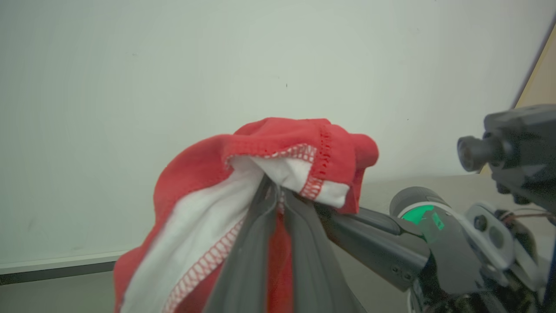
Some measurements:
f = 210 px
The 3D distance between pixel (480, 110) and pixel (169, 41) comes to 52.1 inches.
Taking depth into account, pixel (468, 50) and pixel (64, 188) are 54.3 inches apart.
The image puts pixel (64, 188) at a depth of 18.6 inches.
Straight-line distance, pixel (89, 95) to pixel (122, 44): 5.1 inches.
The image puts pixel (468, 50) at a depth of 30.5 inches.
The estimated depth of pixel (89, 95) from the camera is 16.6 inches.
